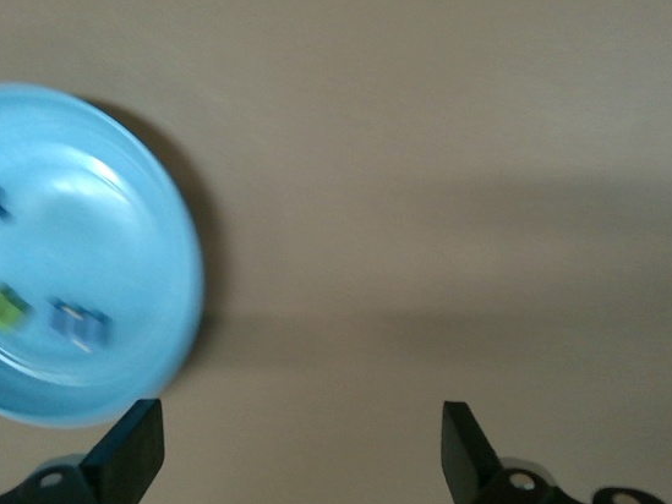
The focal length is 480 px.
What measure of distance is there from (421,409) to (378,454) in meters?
0.04

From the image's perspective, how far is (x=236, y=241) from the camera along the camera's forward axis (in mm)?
286

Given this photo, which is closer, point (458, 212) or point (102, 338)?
point (458, 212)

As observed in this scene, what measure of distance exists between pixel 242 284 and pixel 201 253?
0.03 metres

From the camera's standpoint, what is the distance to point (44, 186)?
286mm

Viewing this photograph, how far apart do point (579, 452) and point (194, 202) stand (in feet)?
0.93

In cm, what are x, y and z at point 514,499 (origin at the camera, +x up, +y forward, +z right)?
(-5.2, 9.9, 3.7)

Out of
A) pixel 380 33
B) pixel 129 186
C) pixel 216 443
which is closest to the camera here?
pixel 380 33

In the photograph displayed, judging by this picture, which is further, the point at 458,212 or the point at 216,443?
the point at 216,443

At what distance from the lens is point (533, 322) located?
28.3cm

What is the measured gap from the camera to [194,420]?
311 mm

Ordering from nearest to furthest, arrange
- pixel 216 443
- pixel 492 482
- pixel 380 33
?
pixel 492 482
pixel 380 33
pixel 216 443

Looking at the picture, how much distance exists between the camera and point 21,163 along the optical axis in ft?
0.93

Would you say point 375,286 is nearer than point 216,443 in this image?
Yes

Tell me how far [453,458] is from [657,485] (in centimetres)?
24.5

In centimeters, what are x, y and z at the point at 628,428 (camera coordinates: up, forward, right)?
(-10.8, 29.0, 17.9)

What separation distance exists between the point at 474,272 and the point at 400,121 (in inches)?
3.83

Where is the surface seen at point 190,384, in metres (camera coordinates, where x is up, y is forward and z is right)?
(-0.086, 0.306, -0.094)

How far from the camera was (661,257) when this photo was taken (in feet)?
0.89

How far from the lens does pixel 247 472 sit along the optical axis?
0.32 m

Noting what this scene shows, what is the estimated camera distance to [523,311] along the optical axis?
11.10 inches

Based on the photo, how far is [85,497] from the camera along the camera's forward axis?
97 mm

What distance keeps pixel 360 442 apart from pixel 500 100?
223mm
